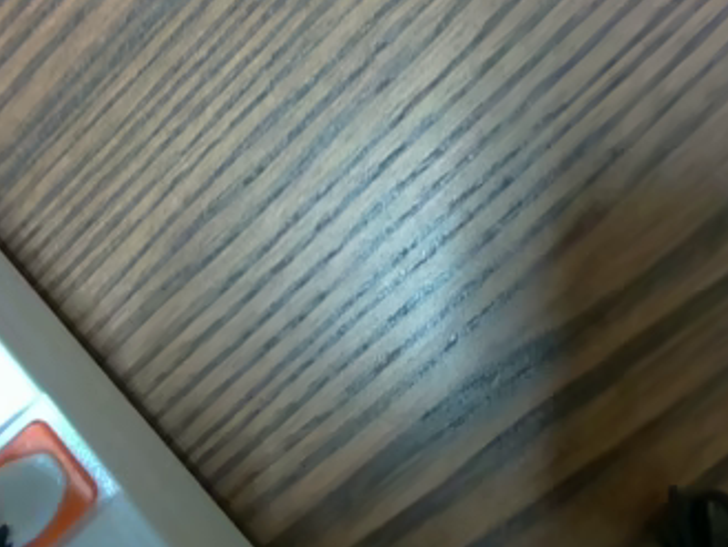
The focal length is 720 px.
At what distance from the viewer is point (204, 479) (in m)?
0.121

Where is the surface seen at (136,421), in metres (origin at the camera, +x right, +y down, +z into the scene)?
(-0.038, 0.025, 0.119)

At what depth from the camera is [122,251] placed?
12.4 cm

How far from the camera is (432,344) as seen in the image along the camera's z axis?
0.113m

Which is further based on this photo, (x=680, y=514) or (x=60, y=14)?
(x=60, y=14)

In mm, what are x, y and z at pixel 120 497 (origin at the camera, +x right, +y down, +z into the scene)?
(-36, 33, 104)

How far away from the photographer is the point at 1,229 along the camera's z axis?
130 mm

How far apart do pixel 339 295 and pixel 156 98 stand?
0.155 feet

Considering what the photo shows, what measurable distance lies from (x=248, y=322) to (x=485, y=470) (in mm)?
44

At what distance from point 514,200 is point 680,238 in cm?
2.4

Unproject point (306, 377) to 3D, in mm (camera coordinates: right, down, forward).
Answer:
(-9, 17, 117)

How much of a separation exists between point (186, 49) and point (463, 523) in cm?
9.0

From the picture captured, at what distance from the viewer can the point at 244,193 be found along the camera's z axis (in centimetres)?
11.9

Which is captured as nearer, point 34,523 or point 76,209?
point 34,523

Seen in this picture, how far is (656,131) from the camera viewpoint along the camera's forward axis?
0.105 metres

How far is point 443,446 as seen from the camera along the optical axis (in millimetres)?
112

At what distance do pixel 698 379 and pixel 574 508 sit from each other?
0.085 ft

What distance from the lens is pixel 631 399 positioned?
0.348 feet

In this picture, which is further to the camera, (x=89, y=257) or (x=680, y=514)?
(x=89, y=257)

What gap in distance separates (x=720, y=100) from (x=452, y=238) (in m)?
0.042

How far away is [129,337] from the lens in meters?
0.124
